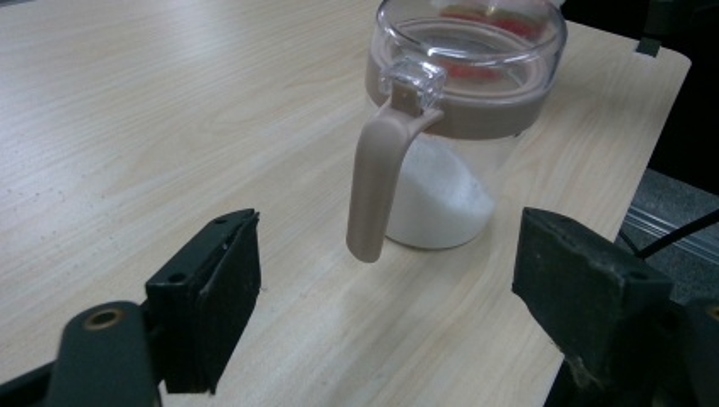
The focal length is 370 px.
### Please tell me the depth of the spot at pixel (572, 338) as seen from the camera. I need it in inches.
About 3.0 in

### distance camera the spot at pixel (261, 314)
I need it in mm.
About 170 mm

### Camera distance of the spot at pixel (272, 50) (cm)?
About 35.4 cm

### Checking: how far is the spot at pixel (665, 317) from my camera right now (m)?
About 0.064 m

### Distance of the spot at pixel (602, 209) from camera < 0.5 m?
Yes

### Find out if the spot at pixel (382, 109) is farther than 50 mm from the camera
Yes

